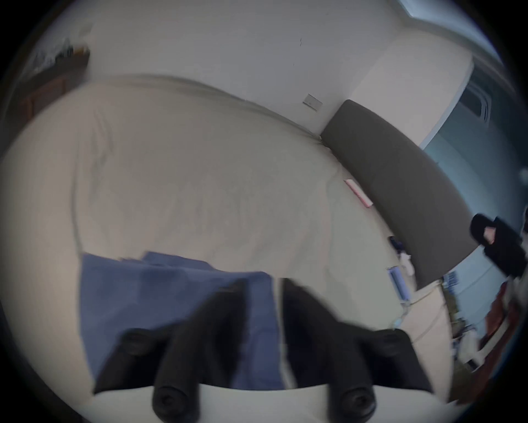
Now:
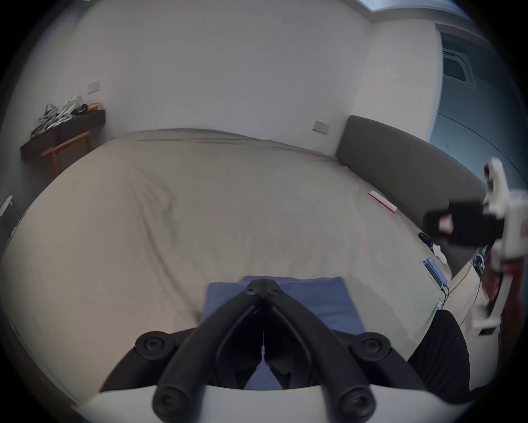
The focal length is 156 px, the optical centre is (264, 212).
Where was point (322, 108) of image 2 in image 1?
[319, 83]
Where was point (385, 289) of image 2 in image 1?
[336, 297]
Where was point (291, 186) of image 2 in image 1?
[254, 151]
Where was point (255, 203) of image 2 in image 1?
[200, 161]
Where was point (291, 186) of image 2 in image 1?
[254, 152]
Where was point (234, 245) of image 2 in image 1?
[152, 209]
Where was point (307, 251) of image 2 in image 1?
[243, 232]
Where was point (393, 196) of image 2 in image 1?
[370, 192]
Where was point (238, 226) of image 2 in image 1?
[166, 186]
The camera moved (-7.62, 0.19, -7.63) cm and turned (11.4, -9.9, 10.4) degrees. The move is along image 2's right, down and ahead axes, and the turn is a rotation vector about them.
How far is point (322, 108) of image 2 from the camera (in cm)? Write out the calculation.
Same point in image 1: (319, 83)
Lens distortion: too large to triangulate
Depth by eye ≈ 117.2 cm
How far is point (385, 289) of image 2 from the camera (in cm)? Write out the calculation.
Same point in image 1: (336, 297)
Lens distortion: too large to triangulate
Depth by eye ≈ 28.5 cm
